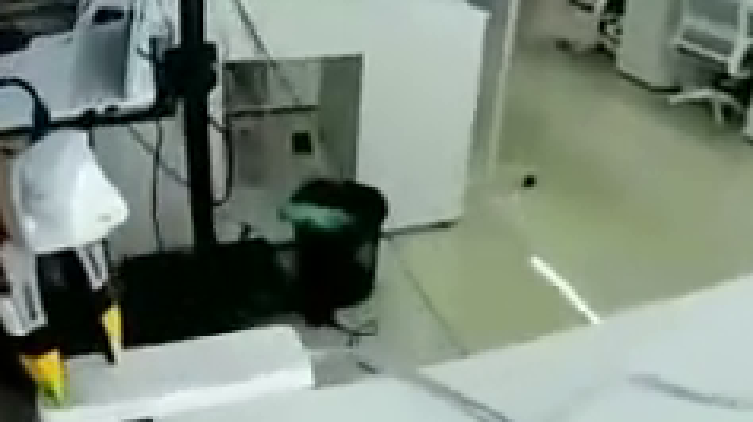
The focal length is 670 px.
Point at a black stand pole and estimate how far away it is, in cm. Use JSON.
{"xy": [198, 65], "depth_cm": 81.6}
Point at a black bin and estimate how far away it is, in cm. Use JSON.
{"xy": [335, 214], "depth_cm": 169.2}
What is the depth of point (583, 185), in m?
2.782
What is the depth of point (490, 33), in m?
2.315
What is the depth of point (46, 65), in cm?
74.0
